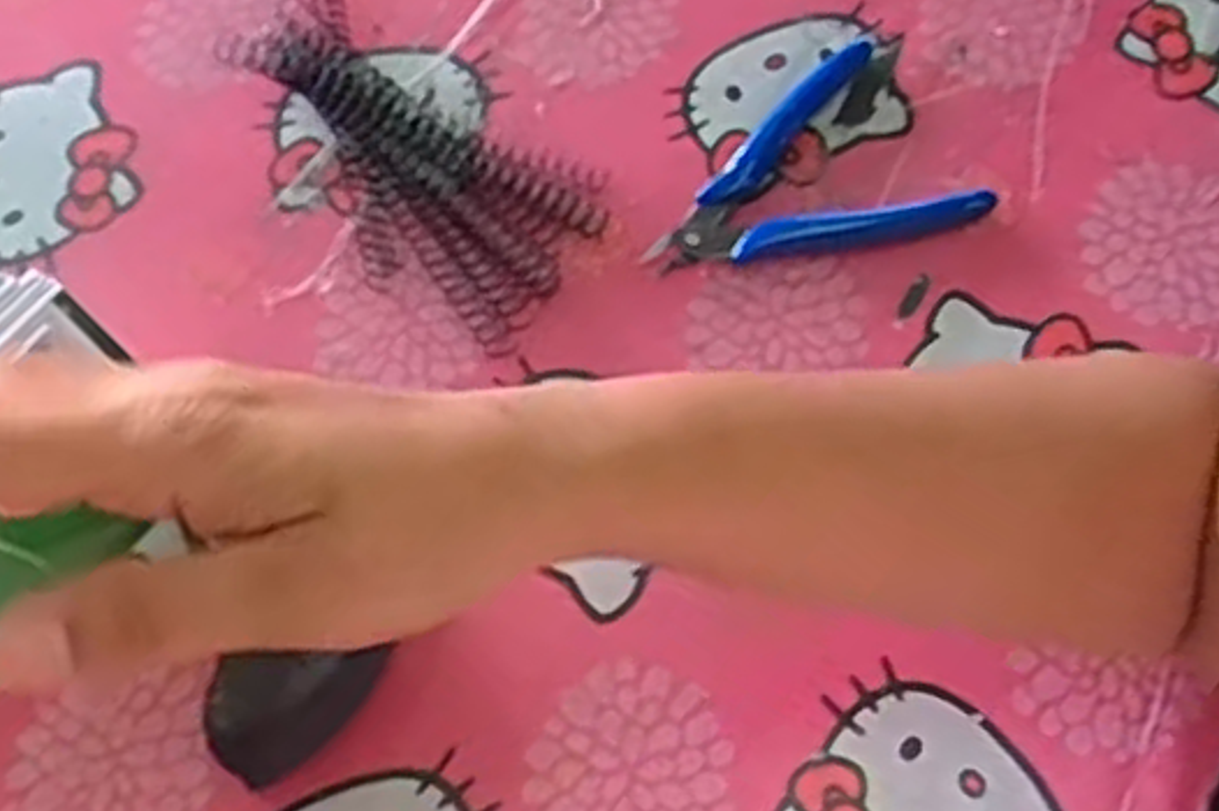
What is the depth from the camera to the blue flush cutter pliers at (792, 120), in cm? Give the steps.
Edge pixels: (645, 258), (996, 196)
Actual span parallel to the image plane ~ 13.2 cm
Span in pixels = sqrt((996 - 645)**2 + (258 - 196)**2) = 356 px
Focal length ~ 1400 px
Depth = focal length * actual span / span in pixels = 1400 * 13.2 / 356 = 51.9 cm
